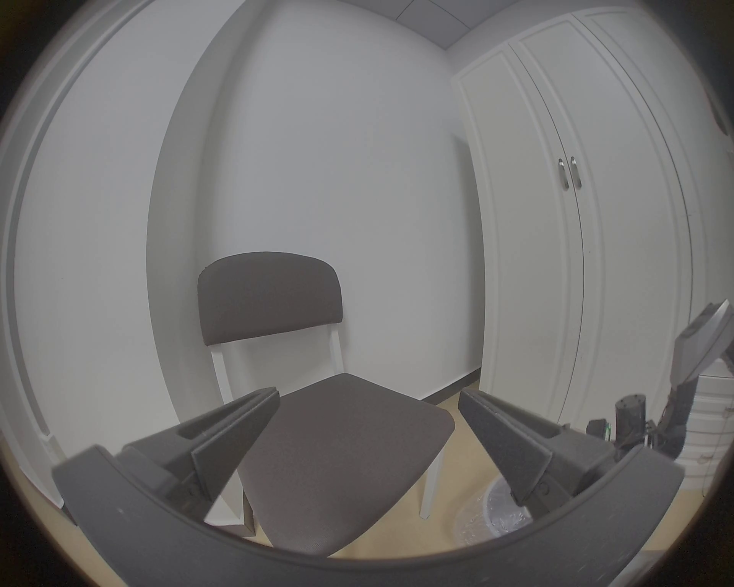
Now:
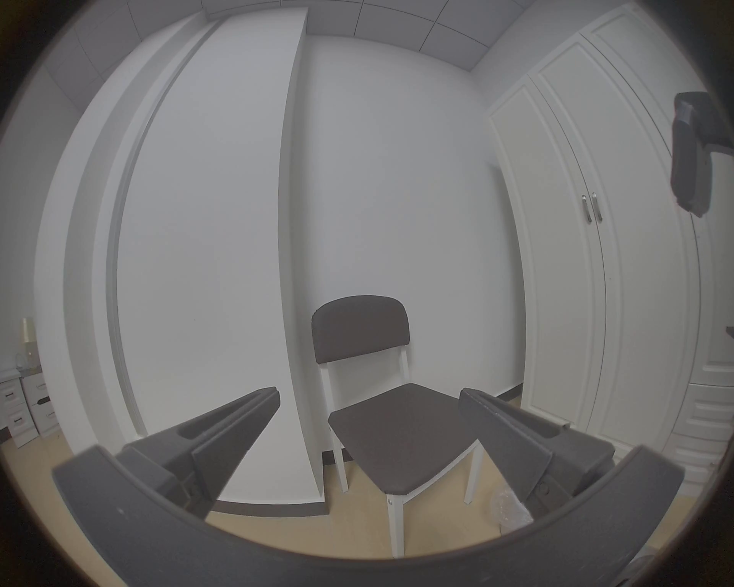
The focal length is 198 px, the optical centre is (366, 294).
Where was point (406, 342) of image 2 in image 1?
[338, 318]
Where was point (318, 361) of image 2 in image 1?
[206, 342]
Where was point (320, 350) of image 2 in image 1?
[209, 324]
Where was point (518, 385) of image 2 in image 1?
[473, 373]
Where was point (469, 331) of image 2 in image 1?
[419, 310]
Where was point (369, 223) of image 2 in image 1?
[301, 169]
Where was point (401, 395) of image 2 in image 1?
[332, 389]
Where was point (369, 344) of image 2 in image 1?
[282, 319]
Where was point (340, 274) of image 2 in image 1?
[256, 229]
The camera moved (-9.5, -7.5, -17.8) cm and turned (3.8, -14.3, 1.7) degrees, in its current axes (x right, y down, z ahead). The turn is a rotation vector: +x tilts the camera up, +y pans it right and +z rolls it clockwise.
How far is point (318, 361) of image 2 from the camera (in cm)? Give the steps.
Same point in image 1: (206, 342)
Lens distortion: too large to triangulate
Depth by eye ≈ 59.1 cm
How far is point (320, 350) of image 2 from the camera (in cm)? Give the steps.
Same point in image 1: (209, 324)
Lens distortion: too large to triangulate
Depth by eye ≈ 59.1 cm
